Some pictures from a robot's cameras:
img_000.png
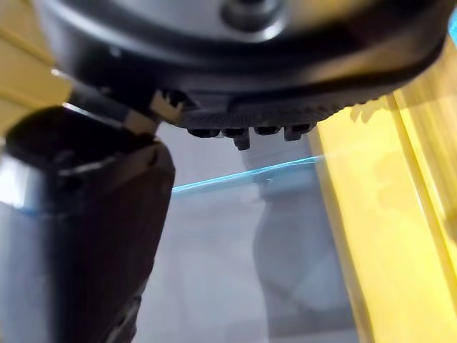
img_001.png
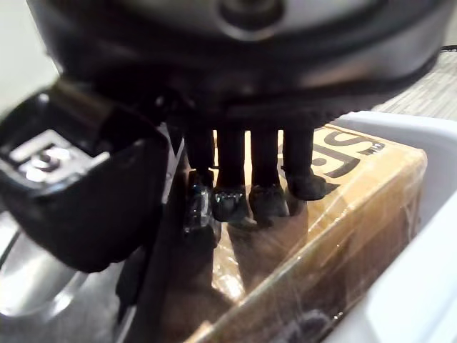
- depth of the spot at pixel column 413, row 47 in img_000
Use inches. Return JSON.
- {"result_in": 1.9}
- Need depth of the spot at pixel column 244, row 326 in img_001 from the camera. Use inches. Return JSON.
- {"result_in": 3.3}
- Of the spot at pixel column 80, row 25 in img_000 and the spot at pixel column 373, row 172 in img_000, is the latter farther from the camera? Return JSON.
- {"result": true}
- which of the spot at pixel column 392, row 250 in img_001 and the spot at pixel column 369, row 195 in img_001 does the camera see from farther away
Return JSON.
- {"result": "spot at pixel column 392, row 250 in img_001"}
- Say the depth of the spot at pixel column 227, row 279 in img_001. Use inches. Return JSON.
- {"result_in": 3.4}
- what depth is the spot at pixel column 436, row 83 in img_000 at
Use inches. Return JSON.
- {"result_in": 4.8}
